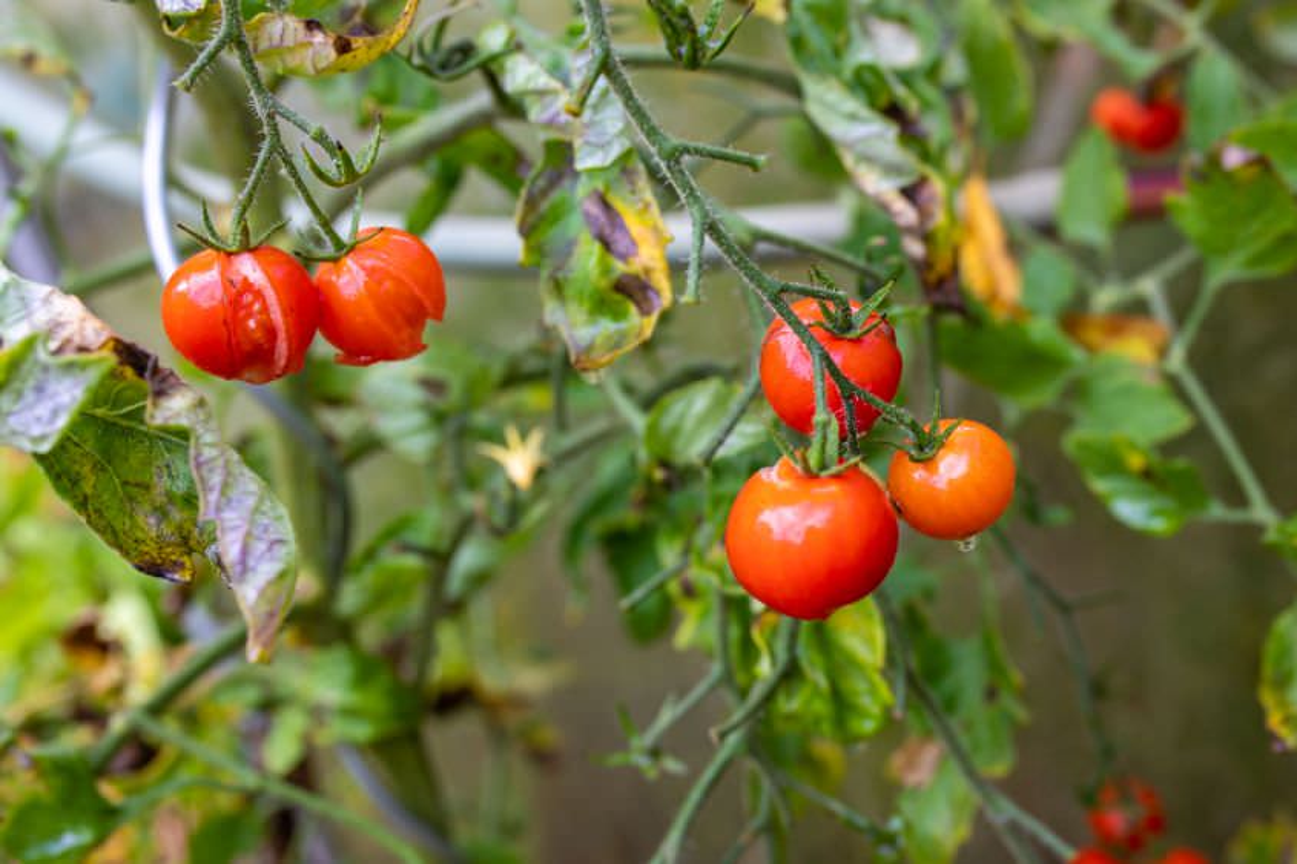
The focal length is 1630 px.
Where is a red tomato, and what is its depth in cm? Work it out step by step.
Position in the image: (809, 539)
Endpoints: (725, 540), (895, 537)
Span in pixels = √((895 - 725)² + (540 - 537)²) = 170 px
True span ≈ 3.0 cm
Distance = focal length · true span / span in pixels = 1630 · 3.0 / 170 = 28.8 cm
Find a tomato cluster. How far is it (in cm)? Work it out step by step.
Position in the image: (848, 502)
Endpoints: (808, 619), (891, 327)
Span in pixels = √((891 - 808)² + (619 - 327)²) = 304 px
True span ≈ 5.4 cm
Distance = focal length · true span / span in pixels = 1630 · 5.4 / 304 = 29.0 cm
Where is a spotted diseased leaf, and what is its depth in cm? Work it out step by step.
Position in the image: (594, 253)
Endpoints: (567, 143), (619, 355)
Span in pixels = √((619 - 567)² + (355 - 143)²) = 218 px
True span ≈ 4.3 cm
Distance = focal length · true span / span in pixels = 1630 · 4.3 / 218 = 32.2 cm
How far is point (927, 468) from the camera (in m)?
0.292
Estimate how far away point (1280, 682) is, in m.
0.398
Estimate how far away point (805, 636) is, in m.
0.359
